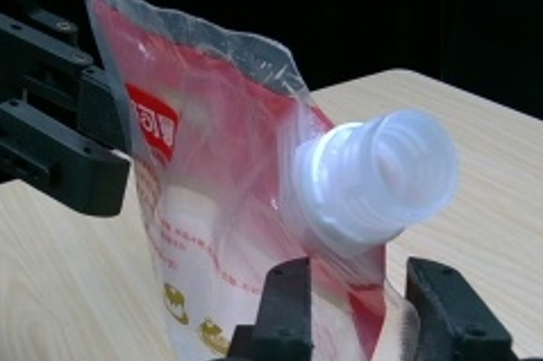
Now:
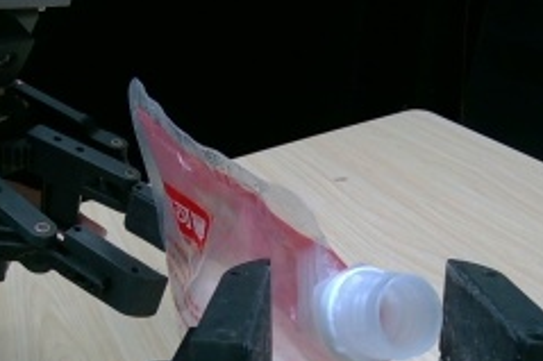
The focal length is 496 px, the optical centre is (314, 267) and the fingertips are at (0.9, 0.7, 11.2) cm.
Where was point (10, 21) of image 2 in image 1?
out of view
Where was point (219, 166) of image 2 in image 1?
[181, 35]
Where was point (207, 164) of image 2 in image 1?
[170, 39]
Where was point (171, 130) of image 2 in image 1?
[128, 6]
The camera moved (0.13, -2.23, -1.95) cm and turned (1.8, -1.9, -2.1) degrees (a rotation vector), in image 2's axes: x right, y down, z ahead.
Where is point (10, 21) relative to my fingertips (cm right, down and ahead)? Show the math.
Match in image 1: out of view, so can't triangulate
Depth ≈ 18.5 cm
Right of the camera ≈ -11.5 cm
Down from the camera ≈ -9.3 cm
Offset = (right, down, depth) - fingertips = (-11.5, -9.3, 18.5) - (0.9, 0.7, 11.2) = (-12.4, -10.0, 7.3) cm
Between the fingers? no
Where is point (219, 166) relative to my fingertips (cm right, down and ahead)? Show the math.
Match in image 1: (181, 35)
Lens distortion: small
Without the rotation = (181, 35) rotated by (-1.8, 1.9, 2.1) degrees = (208, 51)
Disparity in y = 51 - 166 = -115 px
Pixels from centre = 51 - 267 = -216 px
Depth = (focal length × move down - pixels from centre × move ahead) / disparity = (496 × (-2.23) - (-216) × (-1.95)) / (-115) = (-1106.08 - 421.2) / (-115) = -1527.28 / (-115) = 13.3 cm
Right of the camera = (x - centre x) × depth / focal length = (219 - 314) × 13.3 / 496 = -2.5 cm
Down from the camera = (y - centre y) × depth / focal length = (166 - 267) × 13.3 / 496 = -2.7 cm
Offset = (right, down, depth) - fingertips = (-2.5, -2.7, 13.3) - (0.9, 0.7, 11.2) = (-3.4, -3.4, 2.1) cm
Between the fingers? no
